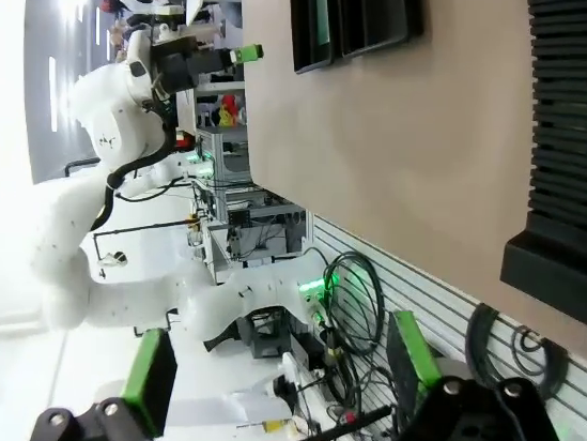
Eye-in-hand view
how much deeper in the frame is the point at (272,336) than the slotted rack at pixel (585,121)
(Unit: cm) By about 361.2 cm.
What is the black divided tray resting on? The tan tabletop.
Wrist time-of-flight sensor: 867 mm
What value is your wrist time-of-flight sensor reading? It is reading 867 mm.
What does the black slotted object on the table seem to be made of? It seems to be made of plastic.
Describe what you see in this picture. A sideways view of a lab shows a tan tabletop holding a black slotted rack and a black divided tray, with a white robot arm, coiled cables and two green-and-black gripper fingers nearby.
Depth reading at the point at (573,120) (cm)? Its depth is about 20.1 cm.
